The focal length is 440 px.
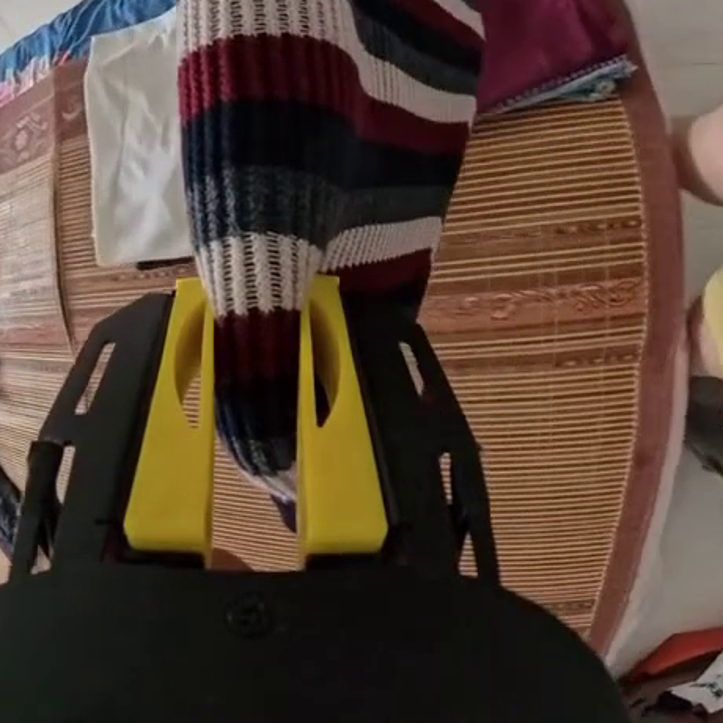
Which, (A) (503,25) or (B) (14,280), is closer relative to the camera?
(A) (503,25)

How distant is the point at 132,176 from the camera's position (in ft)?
1.601

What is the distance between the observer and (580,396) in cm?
53.8

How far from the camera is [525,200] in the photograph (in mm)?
496

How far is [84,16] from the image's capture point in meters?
0.539

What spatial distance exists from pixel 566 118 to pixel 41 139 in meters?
0.864

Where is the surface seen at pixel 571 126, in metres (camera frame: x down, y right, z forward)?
(-0.262, 0.269, 0.467)

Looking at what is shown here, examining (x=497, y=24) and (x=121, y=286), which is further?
(x=121, y=286)

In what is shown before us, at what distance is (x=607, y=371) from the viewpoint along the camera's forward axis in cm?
52.3

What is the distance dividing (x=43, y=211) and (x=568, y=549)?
101.3cm

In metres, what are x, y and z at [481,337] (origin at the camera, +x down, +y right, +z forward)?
(-0.026, 0.148, 0.544)

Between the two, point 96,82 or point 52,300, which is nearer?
point 96,82

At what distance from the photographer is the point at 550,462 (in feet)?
1.849

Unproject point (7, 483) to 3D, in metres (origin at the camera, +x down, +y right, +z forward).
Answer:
(0.322, -0.776, 0.784)

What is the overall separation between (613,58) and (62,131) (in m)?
0.863

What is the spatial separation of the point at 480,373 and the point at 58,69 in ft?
2.891

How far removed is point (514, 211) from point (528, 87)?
146 mm

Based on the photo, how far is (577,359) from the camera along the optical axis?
0.528m

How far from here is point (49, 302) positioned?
0.651m

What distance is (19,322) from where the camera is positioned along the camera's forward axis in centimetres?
68.4

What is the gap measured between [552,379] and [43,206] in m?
0.861
